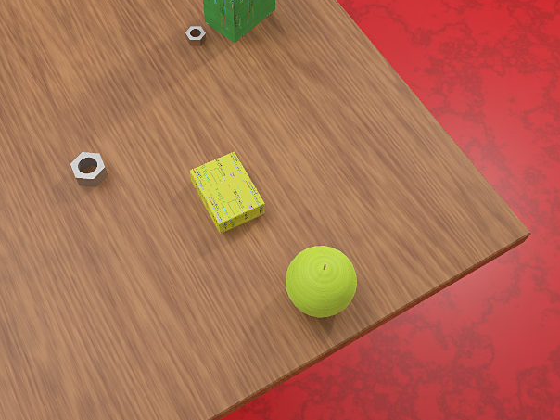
Between pixel 531,20 and the nut at 85,162, the more distant from the lens is pixel 531,20.
Between pixel 191,43 and the box at 227,192, the more distant from the lens is pixel 191,43.
Between pixel 504,283 and pixel 316,294, the more distant from the lens is pixel 504,283.
Between pixel 350,281 and pixel 367,343, the more distant from the lens is pixel 367,343.
The distance between the lens and pixel 237,168 is 83.7 cm.
The Euclidean distance from pixel 350,281 to the box at 227,192 measures 19.7 cm.
A string stretched from the nut at 85,162 to pixel 531,20 would measure 181.3 cm.
